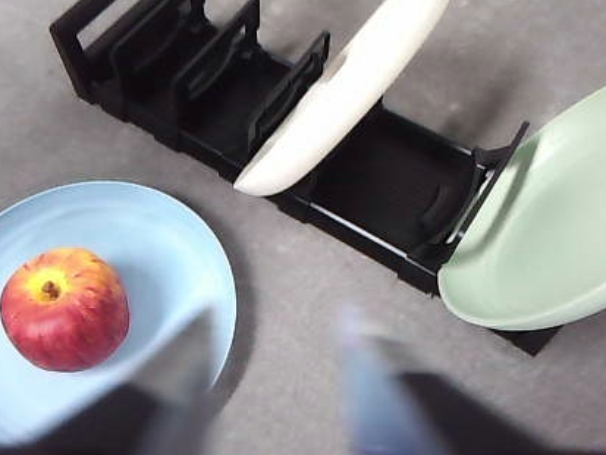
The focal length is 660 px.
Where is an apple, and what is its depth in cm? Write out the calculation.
Pixel: (63, 308)
Opposite edges: (38, 256), (93, 366)
Size in the image = √((93 - 38)² + (366 - 256)²) = 123 px
Actual size ≈ 7.4 cm
Distance = focal length · actual size / size in the image = 660 · 7.4 / 123 = 39.7 cm
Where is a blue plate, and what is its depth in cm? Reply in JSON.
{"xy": [170, 256], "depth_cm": 46.3}
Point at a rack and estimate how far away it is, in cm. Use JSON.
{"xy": [191, 63], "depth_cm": 46.2}
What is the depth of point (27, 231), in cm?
46.7
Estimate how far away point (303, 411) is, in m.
0.414
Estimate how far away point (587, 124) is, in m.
0.442
